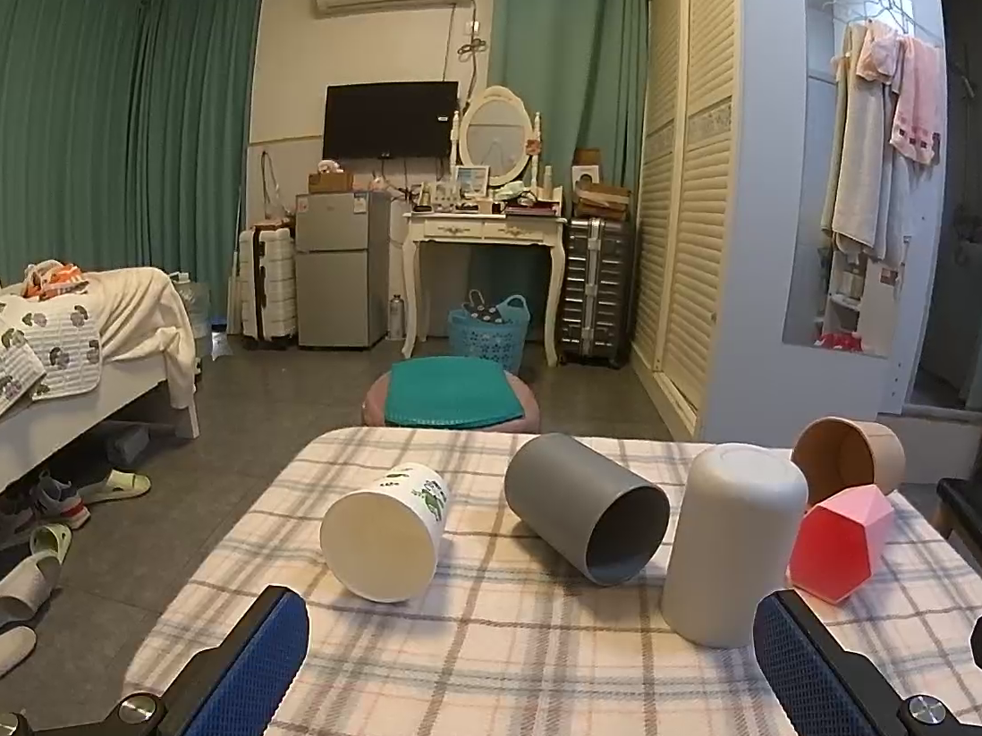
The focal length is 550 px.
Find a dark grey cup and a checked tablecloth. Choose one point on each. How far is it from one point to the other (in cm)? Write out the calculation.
Dark grey cup: pixel (585, 509), depth ≈ 32.1 cm
Checked tablecloth: pixel (532, 683), depth ≈ 26.3 cm
Offset across the image ≈ 8.9 cm
Depth offset = 32.1 - 26.3 = 5.8 cm
Straight-line distance = sqrt(offset across the image^2 + depth offset^2) = sqrt(8.9^2 + 5.8^2) = 10.6 cm
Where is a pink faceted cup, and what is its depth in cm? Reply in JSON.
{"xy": [839, 547], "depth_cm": 31.0}
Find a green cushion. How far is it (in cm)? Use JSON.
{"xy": [452, 401], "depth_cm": 75.9}
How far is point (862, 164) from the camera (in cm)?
115.1
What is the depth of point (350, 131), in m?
2.547
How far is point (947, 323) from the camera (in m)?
2.155
